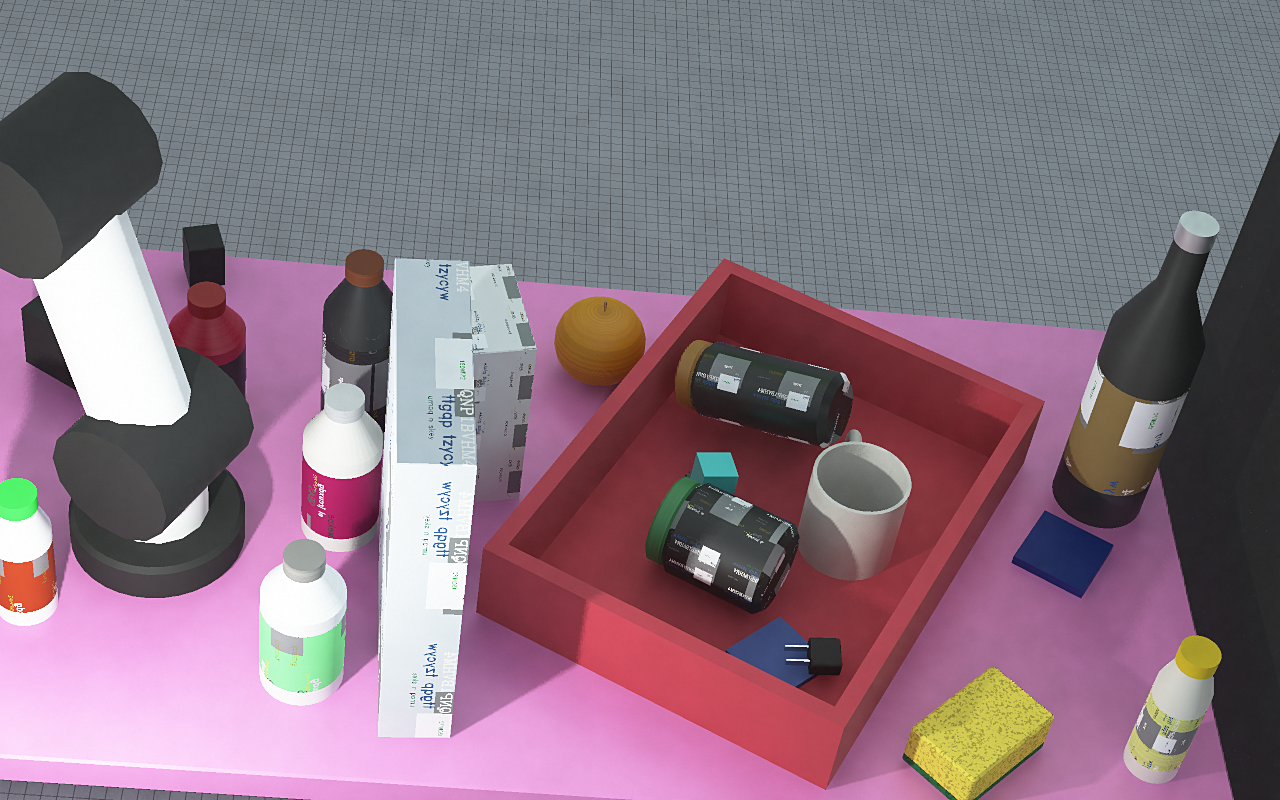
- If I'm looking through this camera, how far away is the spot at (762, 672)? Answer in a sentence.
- The estimated depth of the spot at (762, 672) from the camera is 166 centimetres.
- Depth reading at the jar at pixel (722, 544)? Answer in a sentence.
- Seen from the camera, the jar at pixel (722, 544) lies at a depth of 175 centimetres.
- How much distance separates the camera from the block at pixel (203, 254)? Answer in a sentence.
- The camera is separated from the block at pixel (203, 254) by 196 centimetres.
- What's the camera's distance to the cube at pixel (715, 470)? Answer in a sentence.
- The cube at pixel (715, 470) has a depth from the camera of 183 centimetres.
